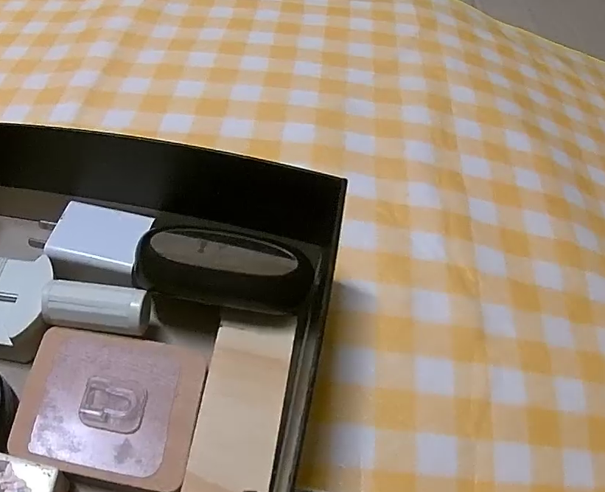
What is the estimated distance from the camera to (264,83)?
0.387 meters

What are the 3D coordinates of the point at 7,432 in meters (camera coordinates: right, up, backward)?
(-0.126, -0.074, -0.198)

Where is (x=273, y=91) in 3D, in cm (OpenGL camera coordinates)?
(-2.0, 11.2, -38.3)

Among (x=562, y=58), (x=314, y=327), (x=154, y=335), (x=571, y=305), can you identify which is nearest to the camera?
(x=314, y=327)

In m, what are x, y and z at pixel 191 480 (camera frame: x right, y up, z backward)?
(-0.043, -0.089, -0.195)

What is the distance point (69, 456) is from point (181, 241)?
0.104m

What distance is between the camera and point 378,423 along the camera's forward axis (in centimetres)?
24.0

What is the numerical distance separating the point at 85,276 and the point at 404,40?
13.42 inches

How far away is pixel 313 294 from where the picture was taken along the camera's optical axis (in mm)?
238

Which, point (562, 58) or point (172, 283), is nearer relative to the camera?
point (172, 283)

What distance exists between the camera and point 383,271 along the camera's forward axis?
296 mm

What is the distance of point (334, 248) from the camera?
227 millimetres

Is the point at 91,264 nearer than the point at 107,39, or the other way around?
the point at 91,264

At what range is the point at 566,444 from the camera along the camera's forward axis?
0.808ft

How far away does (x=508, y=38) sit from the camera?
50.8 cm

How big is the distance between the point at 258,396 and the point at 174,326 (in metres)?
0.053

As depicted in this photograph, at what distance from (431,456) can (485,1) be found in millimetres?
525

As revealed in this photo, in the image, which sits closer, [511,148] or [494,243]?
[494,243]

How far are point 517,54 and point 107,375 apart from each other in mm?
466

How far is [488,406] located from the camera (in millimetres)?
253

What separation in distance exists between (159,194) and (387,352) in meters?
0.134

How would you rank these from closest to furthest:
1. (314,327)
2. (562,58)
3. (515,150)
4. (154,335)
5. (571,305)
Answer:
(314,327) < (154,335) < (571,305) < (515,150) < (562,58)

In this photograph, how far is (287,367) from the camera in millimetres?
231
